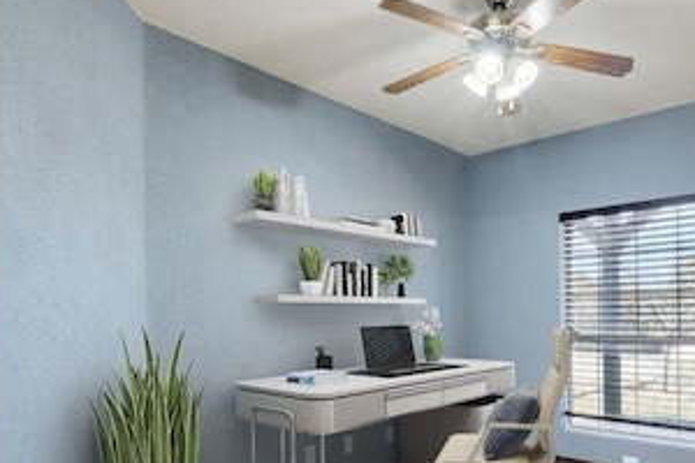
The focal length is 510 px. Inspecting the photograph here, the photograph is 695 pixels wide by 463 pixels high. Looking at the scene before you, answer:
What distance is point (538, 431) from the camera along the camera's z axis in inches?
87.7

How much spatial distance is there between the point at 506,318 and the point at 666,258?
1.35 m

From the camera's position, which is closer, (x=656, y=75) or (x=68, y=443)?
(x=68, y=443)

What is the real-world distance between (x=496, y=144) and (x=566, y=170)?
2.16ft

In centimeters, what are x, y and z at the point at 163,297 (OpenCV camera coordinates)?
(-86, 38, 281)

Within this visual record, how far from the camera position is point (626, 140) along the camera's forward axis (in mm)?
3477

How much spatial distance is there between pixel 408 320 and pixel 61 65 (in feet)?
8.34

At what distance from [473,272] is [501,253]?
1.07 feet

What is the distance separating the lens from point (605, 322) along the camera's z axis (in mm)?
3486

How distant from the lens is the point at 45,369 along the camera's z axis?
1.97 m

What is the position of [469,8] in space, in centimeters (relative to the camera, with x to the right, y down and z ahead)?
(63, -102, 252)

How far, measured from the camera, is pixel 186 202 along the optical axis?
2.97 m

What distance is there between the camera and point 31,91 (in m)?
2.05

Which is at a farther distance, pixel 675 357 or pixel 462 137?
pixel 462 137

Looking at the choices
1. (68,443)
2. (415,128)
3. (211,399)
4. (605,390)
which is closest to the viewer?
(68,443)

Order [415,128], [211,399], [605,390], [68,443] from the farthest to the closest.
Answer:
[415,128]
[605,390]
[211,399]
[68,443]

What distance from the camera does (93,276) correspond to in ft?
7.53

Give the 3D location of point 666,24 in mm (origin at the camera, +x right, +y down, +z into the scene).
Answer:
(1611, -1022, 2415)

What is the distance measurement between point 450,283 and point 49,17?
299 centimetres

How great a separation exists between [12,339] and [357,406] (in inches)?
53.9

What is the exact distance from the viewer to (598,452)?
3239 millimetres

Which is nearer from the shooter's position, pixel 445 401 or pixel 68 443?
pixel 68 443

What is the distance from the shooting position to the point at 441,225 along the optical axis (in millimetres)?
4233
